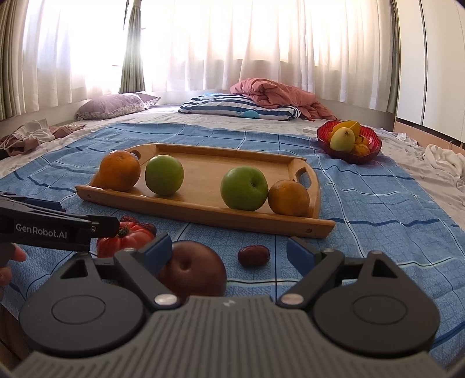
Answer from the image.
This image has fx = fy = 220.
Viewing this image upside down (turned, not mirrored), which side of the tomato @ (133, 235) is the dark brown fruit @ (252, 256) on, left or right? left
If motion from the tomato @ (133, 235)'s position to the dark brown fruit @ (252, 256)'s position continued one more equal step, would it end up to the left or right of the dark brown fruit @ (252, 256)? right
